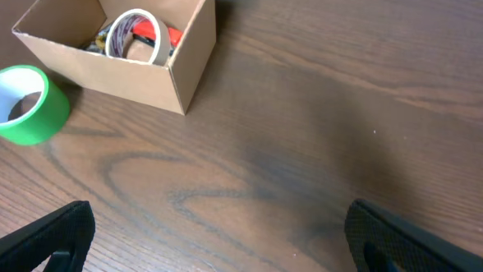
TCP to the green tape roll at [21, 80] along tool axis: 26.2 cm
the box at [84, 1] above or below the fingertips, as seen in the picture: above
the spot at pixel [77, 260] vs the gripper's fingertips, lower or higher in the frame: lower
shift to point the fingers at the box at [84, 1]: left: 18.7 cm, up: 7.3 cm
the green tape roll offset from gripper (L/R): left: 25.7 cm
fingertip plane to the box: 32.9 cm
